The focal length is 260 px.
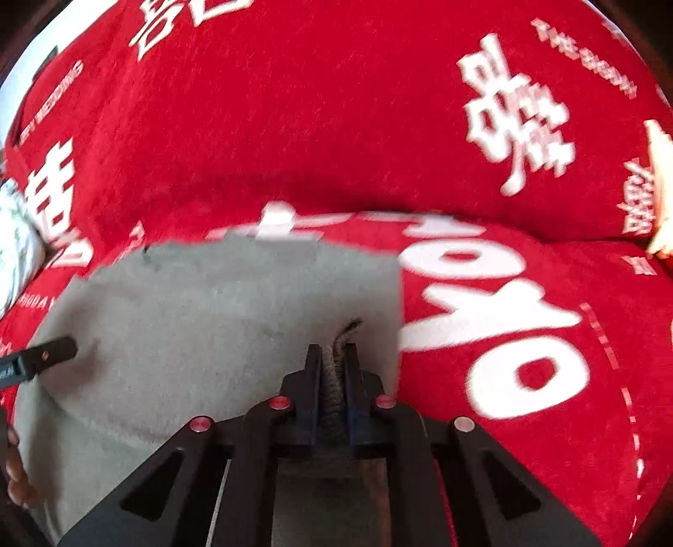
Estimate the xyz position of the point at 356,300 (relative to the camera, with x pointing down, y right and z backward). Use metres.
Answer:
(0.009, 0.019, -0.187)

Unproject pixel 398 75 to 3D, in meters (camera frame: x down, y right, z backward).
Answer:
(-0.215, 0.069, -0.192)

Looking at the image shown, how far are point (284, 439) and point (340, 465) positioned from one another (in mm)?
56

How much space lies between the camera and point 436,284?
21.6 cm

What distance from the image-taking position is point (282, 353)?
0.162 metres

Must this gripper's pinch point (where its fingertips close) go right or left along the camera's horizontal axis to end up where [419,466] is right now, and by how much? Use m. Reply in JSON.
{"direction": "right", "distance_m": 0.022}

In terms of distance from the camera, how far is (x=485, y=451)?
0.053 meters

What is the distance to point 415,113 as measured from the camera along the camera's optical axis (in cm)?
20.8

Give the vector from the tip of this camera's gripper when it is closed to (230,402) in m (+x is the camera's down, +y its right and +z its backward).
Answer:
(0.034, -0.062, -0.011)

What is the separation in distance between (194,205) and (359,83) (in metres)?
0.251

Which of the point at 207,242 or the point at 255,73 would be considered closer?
the point at 255,73

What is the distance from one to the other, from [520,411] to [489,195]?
0.238m

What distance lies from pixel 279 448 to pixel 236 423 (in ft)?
0.058

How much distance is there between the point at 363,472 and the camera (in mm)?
100

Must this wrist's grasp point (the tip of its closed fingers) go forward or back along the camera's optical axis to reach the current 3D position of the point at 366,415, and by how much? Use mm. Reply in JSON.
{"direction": "back", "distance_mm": 54}

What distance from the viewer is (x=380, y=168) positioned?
24.5 centimetres

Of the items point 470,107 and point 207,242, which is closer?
point 470,107

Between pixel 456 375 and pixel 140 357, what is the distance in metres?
0.242

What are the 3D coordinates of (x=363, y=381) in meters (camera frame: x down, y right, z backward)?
(0.036, 0.013, -0.094)

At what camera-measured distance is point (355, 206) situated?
0.294 m

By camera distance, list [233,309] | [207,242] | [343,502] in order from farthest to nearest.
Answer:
[207,242] > [233,309] > [343,502]

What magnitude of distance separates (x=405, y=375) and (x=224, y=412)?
116 millimetres

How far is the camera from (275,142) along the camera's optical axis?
233 mm

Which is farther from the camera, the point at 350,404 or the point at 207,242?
the point at 207,242

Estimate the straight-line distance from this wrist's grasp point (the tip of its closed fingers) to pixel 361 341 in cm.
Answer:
3.6

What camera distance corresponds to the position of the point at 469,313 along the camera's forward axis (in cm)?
18.9

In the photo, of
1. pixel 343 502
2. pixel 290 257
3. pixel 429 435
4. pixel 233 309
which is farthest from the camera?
pixel 290 257
